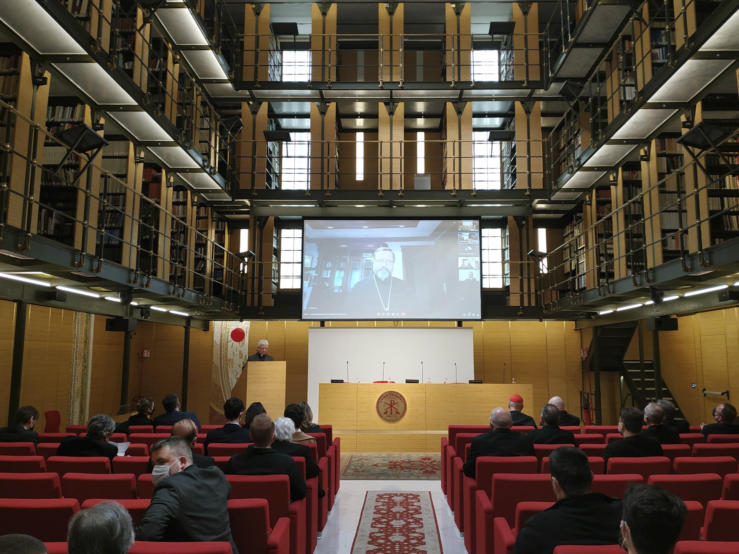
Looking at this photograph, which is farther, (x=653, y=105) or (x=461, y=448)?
(x=653, y=105)

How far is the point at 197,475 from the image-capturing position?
2498 mm

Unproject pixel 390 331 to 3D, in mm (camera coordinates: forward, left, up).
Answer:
(11372, -428, -1106)

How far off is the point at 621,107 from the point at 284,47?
8.90 meters

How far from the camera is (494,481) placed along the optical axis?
10.7 ft

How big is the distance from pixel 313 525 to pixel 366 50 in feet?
39.3

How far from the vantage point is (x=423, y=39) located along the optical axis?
13.0 m

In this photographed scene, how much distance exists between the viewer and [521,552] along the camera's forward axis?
2.21 m

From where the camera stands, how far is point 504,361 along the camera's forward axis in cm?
1264

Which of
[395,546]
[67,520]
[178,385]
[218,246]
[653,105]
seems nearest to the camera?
[67,520]

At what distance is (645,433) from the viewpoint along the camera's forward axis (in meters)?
4.41

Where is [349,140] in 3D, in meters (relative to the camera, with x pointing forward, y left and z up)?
(11.54, 0.42, 2.82)

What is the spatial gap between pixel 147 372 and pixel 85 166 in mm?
8132

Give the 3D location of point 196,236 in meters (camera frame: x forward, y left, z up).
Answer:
(10.98, 3.38, 0.79)

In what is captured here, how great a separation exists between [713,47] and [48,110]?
823 cm

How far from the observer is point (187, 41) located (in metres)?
9.56

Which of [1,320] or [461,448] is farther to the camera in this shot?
[1,320]

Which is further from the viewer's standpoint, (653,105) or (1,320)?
(1,320)

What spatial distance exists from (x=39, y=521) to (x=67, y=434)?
5124 millimetres

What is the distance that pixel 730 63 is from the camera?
18.8 feet

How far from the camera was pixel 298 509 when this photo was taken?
352 centimetres

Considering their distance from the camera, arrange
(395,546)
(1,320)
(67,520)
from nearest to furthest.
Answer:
(67,520)
(395,546)
(1,320)

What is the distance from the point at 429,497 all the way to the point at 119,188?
252 inches
